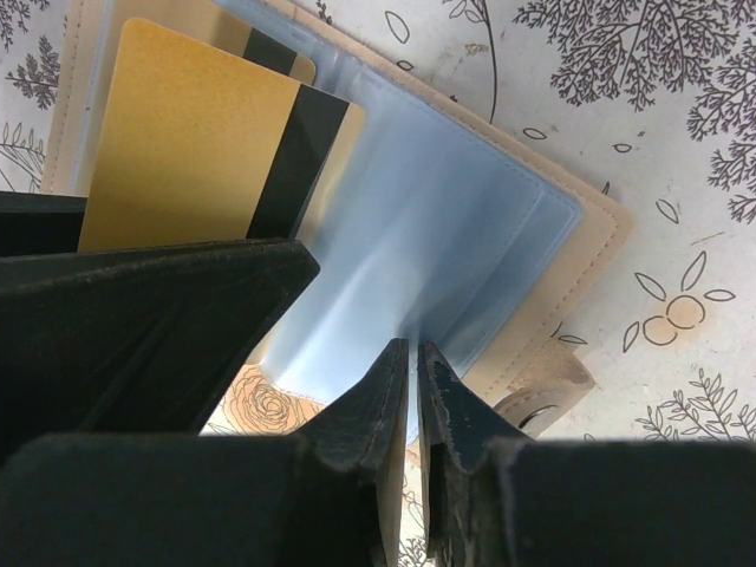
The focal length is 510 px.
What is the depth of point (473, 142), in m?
0.13
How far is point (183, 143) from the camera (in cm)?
11.3
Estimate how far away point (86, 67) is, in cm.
15.4
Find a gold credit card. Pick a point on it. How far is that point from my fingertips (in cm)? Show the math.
Where the fingertips would meet: pixel (411, 352), depth ≈ 14.9 cm
Gold credit card: pixel (227, 141), depth ≈ 11.6 cm
Forward = object depth − fingertip depth = 11.6 − 14.9 = -3.3 cm
Right of the fingertips ≈ -4.2 cm
Down from the fingertips ≈ -5.2 cm
Total distance = √(forward² + right² + down²) = √((-3.3)² + (-4.2)² + (-5.2)²) = 7.5 cm
